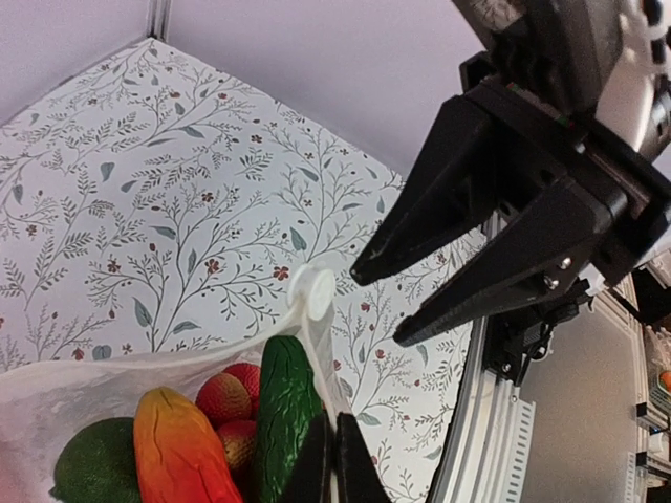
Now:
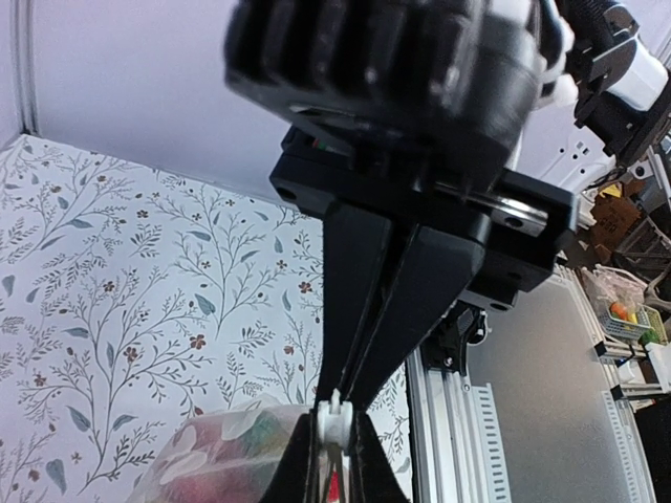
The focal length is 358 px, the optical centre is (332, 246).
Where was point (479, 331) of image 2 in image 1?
[541, 349]
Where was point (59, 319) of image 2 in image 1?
[149, 214]
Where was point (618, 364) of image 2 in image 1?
[651, 431]
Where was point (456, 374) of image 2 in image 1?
[509, 383]
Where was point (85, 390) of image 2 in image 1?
[157, 287]
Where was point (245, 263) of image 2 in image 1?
[346, 212]
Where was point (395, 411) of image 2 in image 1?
[444, 398]
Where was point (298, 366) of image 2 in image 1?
[369, 325]
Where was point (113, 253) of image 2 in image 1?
[219, 167]
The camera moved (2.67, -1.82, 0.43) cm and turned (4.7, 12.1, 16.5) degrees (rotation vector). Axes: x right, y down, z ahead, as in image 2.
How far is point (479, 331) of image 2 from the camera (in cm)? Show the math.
Match in image 1: (541, 349)
Lens distortion: too large to triangulate
Estimated depth ≈ 52.6 cm
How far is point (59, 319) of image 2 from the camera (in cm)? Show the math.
Match in image 1: (149, 214)
Lens distortion: too large to triangulate
Estimated depth ≈ 30.7 cm
